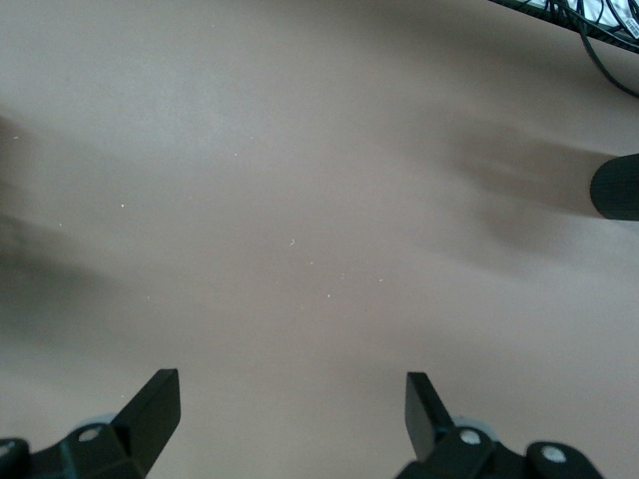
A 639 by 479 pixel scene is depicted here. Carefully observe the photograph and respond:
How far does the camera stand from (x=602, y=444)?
620 mm

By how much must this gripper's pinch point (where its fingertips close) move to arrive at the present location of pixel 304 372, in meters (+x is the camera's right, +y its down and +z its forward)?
(-0.018, 0.149, 0.449)

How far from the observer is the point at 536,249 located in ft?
1.943

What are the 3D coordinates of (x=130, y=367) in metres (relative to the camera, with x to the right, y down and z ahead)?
(-0.307, 0.203, 0.614)

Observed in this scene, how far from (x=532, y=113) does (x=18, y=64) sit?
77.1 cm

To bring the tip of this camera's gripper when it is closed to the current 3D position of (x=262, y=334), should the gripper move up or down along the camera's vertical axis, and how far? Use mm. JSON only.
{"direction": "down", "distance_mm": 88}

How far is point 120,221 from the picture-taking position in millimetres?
592

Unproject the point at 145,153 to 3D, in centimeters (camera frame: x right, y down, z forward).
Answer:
(-26.8, -13.3, 58.3)

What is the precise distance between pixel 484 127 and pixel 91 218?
615mm

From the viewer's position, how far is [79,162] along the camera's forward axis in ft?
1.917

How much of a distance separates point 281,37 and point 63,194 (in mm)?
408

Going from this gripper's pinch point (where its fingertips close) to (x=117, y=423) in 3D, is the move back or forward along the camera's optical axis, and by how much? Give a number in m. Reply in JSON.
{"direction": "back", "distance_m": 0.051}

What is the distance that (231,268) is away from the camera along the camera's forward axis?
0.598 m

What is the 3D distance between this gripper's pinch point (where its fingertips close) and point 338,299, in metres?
0.440

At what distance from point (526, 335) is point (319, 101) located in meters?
0.486

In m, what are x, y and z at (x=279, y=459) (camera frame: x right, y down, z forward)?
(-0.070, 0.357, 0.627)

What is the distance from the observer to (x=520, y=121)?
0.575 meters

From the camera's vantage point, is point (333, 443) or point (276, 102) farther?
point (333, 443)

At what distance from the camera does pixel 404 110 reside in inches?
22.61

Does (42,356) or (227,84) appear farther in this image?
(42,356)

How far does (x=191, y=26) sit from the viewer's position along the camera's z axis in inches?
22.26

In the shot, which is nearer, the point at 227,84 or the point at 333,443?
the point at 227,84

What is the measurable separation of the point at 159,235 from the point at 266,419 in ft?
1.113

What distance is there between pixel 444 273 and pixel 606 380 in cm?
31.6

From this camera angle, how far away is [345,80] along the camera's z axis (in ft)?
1.874
